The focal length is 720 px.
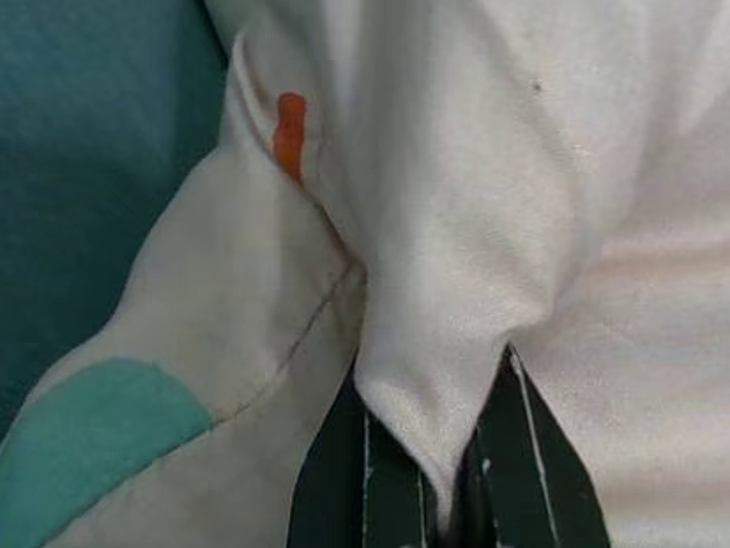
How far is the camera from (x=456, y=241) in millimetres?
79

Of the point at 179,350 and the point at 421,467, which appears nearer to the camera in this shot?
the point at 421,467

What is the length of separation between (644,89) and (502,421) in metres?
0.039

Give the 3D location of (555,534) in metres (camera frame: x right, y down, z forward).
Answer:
(0.018, 0.025, 0.069)

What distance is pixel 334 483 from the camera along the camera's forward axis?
0.239 ft

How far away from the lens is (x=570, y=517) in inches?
2.79

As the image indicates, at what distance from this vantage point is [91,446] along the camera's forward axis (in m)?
0.103

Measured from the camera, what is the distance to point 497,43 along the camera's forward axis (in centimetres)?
7.6

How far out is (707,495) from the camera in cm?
10.8

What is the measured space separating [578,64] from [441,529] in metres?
0.051

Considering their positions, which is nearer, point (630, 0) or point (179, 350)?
point (630, 0)

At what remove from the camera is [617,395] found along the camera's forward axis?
0.110 metres

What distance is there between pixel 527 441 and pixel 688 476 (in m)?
0.050

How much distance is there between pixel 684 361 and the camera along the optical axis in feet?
0.364

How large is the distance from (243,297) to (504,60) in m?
0.056

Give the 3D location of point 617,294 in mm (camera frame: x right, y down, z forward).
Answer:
(38, 3, 106)

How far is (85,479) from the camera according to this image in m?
0.101

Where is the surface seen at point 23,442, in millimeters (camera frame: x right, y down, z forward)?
(-48, 24, 103)

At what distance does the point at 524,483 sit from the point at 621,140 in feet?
0.123

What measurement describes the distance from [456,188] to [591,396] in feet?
0.160
